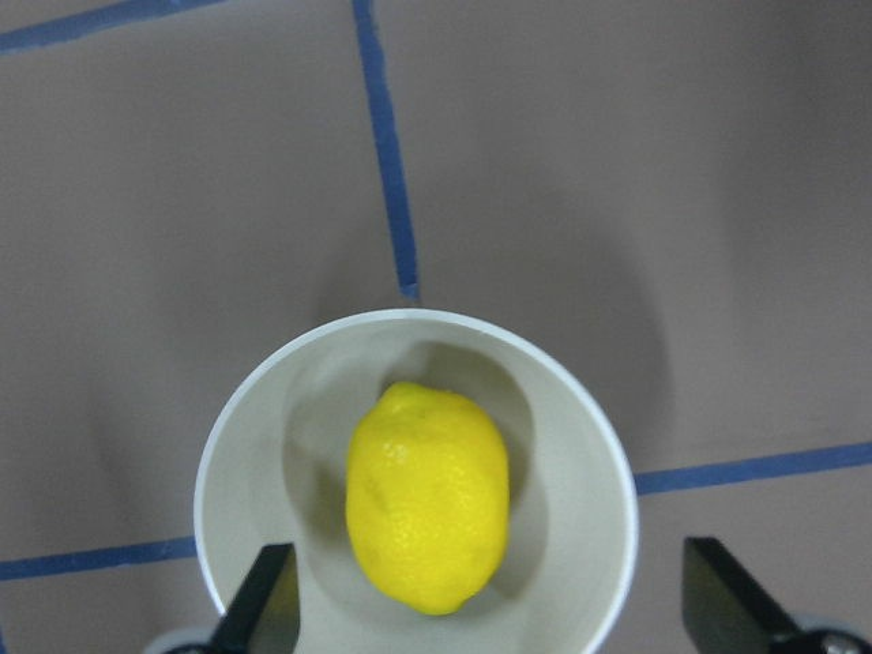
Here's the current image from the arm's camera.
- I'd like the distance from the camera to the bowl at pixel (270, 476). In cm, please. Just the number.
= 24.8
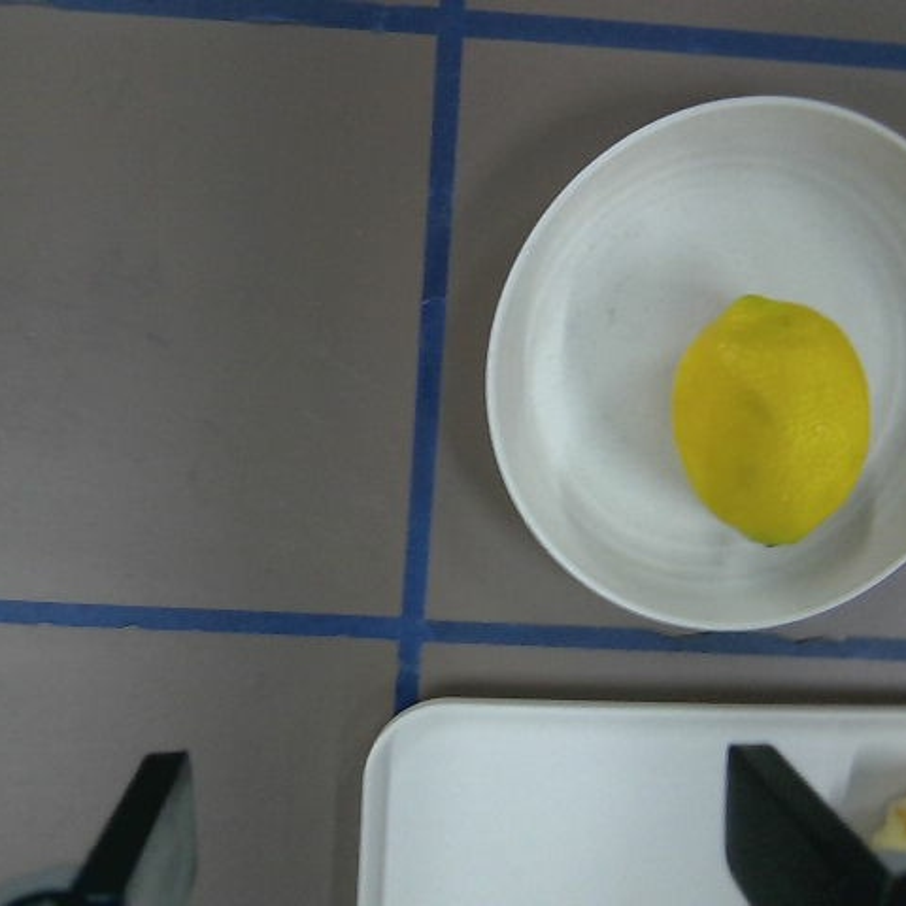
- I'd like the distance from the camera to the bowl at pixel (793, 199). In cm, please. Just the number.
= 33.6
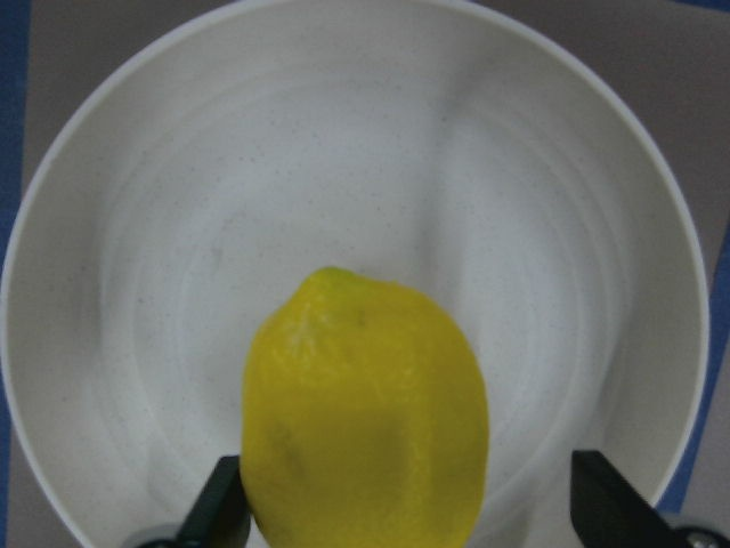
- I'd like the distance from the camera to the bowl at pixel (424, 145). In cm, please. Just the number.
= 15.9
